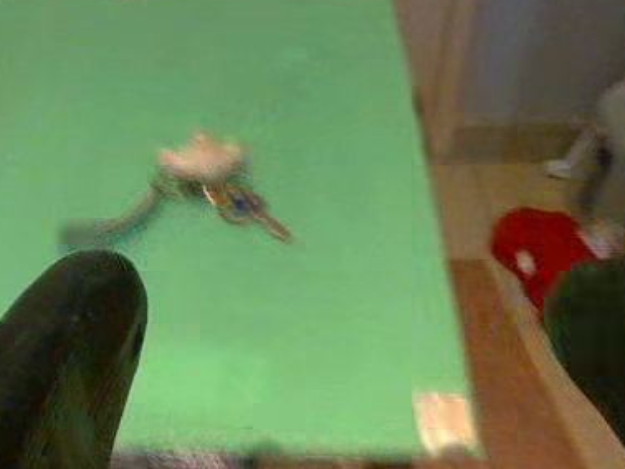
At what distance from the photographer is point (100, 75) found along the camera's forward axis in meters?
0.496

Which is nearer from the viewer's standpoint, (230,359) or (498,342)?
(230,359)

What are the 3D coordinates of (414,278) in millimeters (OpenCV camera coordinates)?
(55, 24, 363)

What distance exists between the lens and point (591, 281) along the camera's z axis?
9.3cm

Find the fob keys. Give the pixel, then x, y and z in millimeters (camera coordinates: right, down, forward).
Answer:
(212, 185), at (-61, -29, 396)

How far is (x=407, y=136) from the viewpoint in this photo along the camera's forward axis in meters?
0.453

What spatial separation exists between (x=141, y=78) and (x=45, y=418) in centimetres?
46.0

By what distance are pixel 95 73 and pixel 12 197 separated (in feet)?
0.465

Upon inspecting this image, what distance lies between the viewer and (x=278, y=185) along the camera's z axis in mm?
411

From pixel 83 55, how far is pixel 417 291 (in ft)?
1.085

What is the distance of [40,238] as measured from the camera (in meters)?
0.373

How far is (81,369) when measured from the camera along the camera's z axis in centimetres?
7.5

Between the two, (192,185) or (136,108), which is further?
(136,108)

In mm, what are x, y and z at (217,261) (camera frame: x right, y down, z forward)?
(-53, 15, 366)

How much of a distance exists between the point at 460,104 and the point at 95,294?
3.541ft

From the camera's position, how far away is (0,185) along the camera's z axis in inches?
15.90

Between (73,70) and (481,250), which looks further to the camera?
(481,250)

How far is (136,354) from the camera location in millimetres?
99
